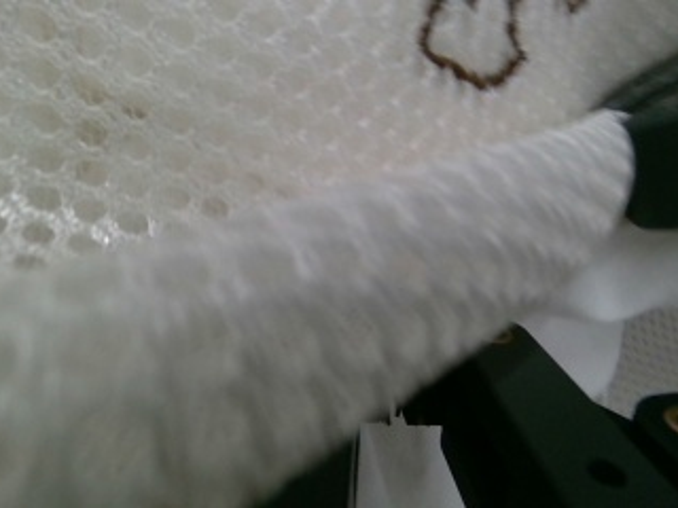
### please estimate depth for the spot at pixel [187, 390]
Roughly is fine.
approx. 7 centimetres

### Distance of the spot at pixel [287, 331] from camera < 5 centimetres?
no

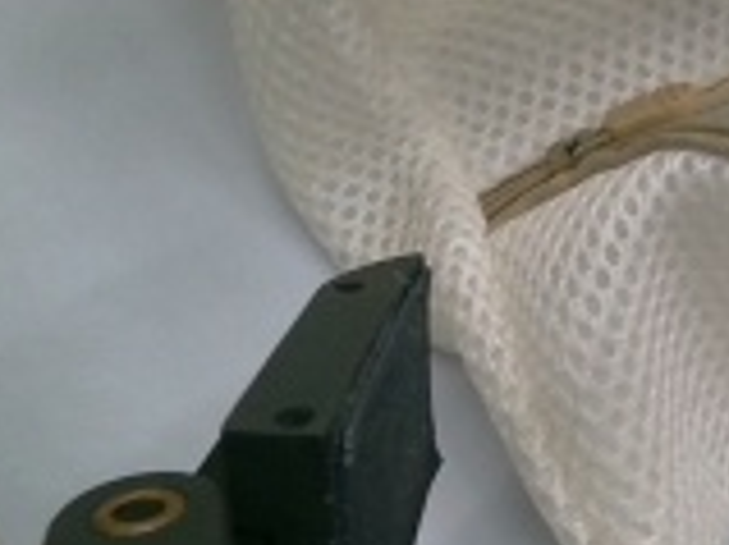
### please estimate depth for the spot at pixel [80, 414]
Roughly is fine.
approx. 17 centimetres

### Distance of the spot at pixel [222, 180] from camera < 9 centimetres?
no

